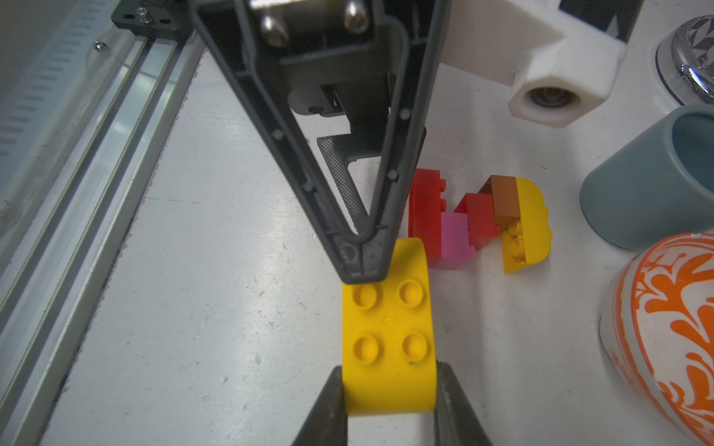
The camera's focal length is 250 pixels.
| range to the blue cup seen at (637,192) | 174 millimeters |
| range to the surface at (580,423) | 169 millimeters |
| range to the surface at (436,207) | 182 millimeters |
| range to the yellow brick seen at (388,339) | 88 millimeters |
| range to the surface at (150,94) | 234 millimeters |
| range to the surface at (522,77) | 90 millimeters |
